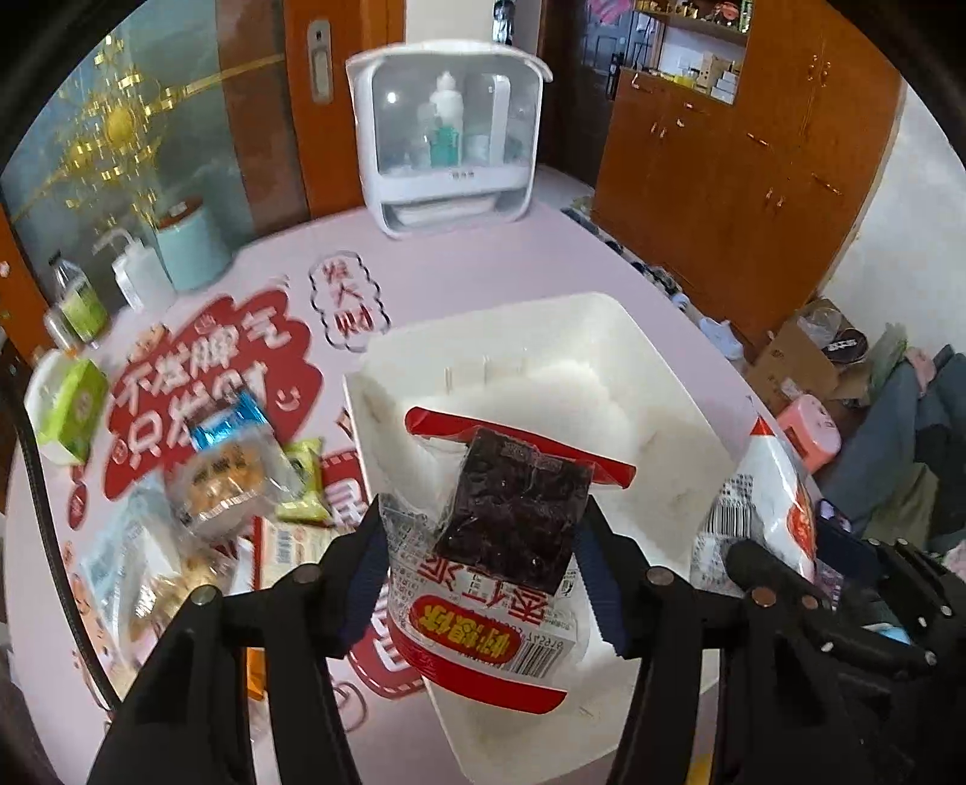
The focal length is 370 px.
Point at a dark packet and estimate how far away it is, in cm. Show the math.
Position in the image: (512, 513)
Edge pixels: (493, 576), (537, 450)
Apparent size = sqrt((537 - 493)^2 + (576 - 450)^2) = 133 px
Actual size ≈ 3.8 cm
Distance from the camera = focal length * actual size / apparent size = 370 * 3.8 / 133 = 10.6 cm
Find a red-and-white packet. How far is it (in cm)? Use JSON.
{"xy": [483, 628], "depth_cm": 8.9}
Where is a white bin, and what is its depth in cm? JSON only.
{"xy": [676, 387], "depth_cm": 26.8}
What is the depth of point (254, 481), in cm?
24.4
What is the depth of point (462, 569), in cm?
9.5
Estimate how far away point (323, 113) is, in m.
0.421
